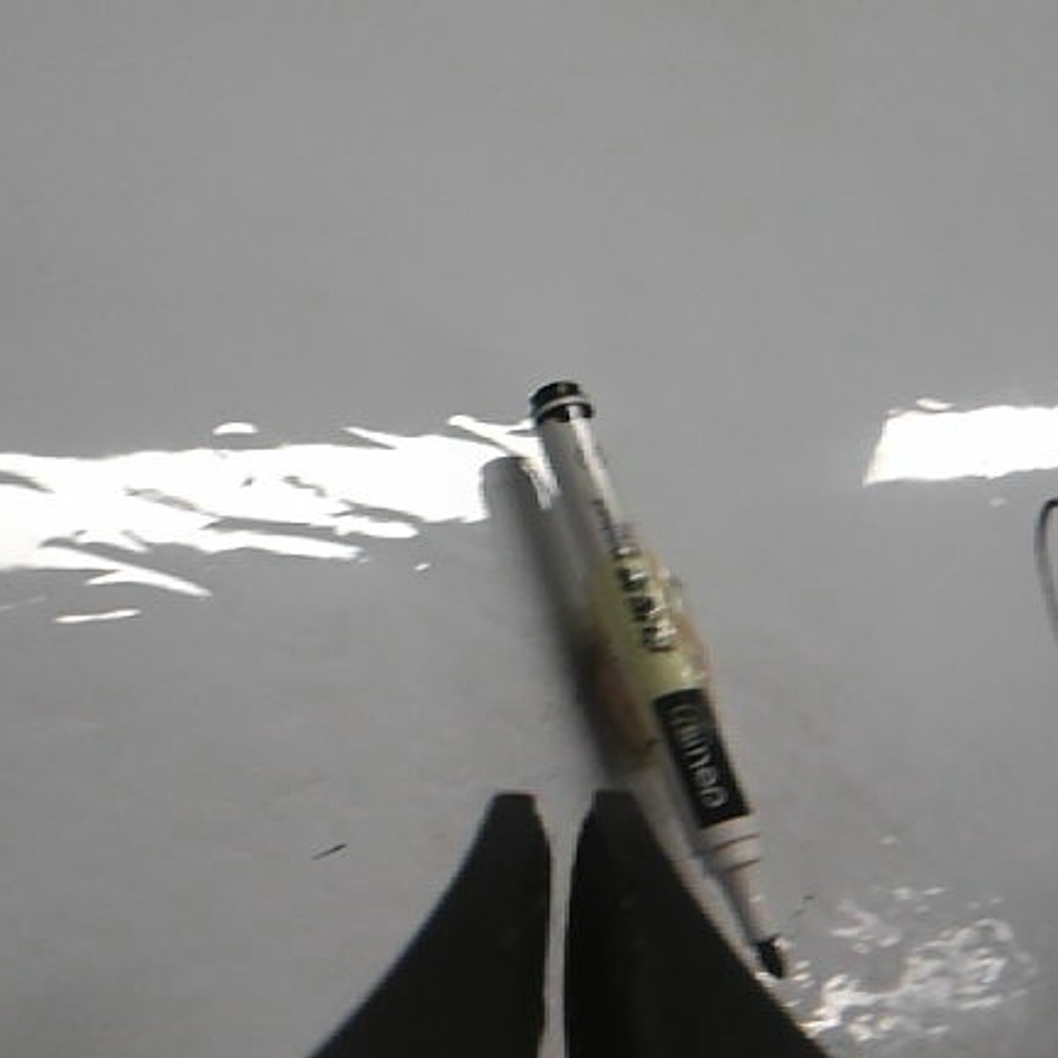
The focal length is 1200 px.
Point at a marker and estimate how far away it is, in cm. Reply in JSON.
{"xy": [638, 609], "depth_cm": 25.9}
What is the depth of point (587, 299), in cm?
33.1
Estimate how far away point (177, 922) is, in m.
0.215
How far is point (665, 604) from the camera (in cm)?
26.1
